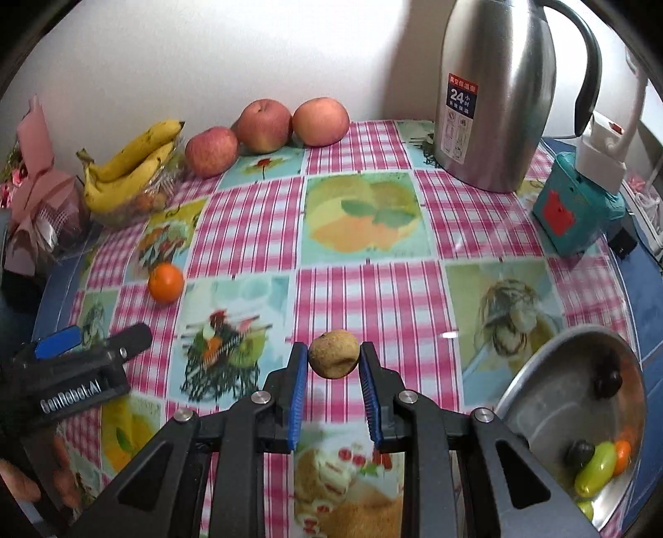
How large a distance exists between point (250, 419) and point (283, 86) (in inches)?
15.04

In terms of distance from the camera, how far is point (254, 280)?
0.722ft

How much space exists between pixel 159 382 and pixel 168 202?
0.831 ft

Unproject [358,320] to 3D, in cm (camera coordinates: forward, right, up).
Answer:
(19.0, 2.1, -2.7)

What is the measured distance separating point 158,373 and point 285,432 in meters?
0.201

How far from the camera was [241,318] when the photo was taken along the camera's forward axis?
20.6 centimetres

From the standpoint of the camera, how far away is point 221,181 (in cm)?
30.2

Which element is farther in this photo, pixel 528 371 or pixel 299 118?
pixel 299 118

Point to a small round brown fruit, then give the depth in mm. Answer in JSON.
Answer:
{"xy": [334, 359], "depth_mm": 112}

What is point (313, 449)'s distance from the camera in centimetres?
15.2

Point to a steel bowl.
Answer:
(551, 398)

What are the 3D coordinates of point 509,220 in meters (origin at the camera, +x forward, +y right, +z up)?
(0.208, 0.184, 0.066)

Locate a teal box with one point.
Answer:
(574, 211)

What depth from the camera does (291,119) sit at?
0.289 m

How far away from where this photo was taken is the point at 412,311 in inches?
7.33

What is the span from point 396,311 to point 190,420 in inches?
6.23

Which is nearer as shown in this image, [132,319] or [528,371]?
[528,371]

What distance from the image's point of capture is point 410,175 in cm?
25.1

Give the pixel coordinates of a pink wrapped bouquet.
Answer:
[35, 199]

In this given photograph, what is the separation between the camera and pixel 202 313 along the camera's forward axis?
21.4 centimetres

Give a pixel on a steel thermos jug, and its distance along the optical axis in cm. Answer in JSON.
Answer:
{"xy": [496, 95], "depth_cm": 14.0}

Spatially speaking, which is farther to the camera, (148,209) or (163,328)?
(148,209)
